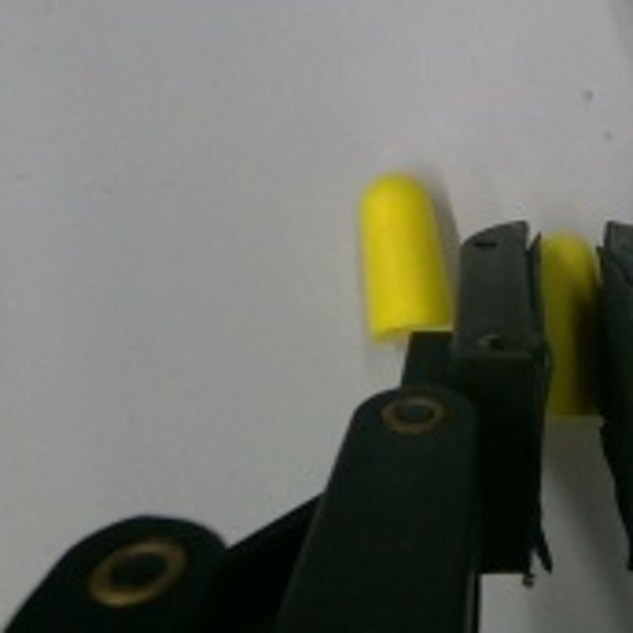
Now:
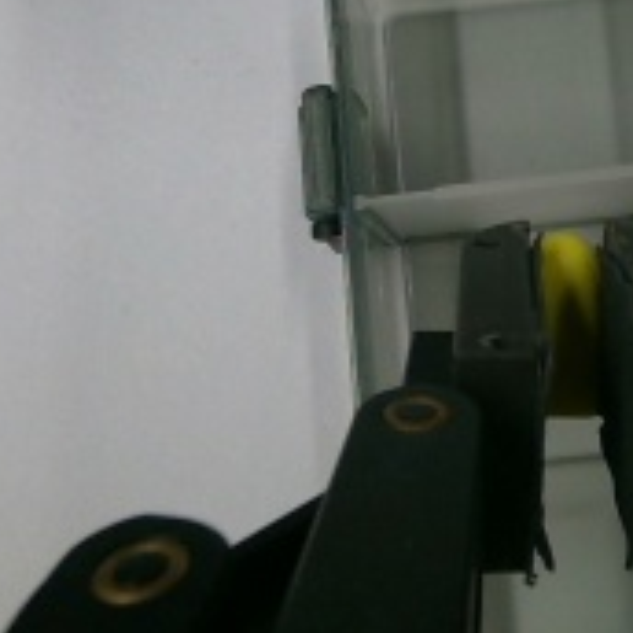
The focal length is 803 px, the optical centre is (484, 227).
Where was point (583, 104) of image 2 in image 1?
out of view
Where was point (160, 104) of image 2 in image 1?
out of view
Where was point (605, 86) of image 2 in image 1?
out of view
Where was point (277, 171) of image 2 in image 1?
out of view
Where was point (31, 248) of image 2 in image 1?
out of view
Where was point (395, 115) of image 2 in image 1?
out of view
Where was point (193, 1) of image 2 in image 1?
out of view
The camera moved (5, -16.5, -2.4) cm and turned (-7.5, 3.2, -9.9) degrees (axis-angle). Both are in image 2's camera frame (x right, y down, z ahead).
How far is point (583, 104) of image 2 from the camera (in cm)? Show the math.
Same point in image 1: out of view, so can't triangulate
Estimated depth ≈ 16.5 cm
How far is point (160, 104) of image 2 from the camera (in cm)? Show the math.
Same point in image 1: out of view, so can't triangulate
Estimated depth ≈ 16.8 cm
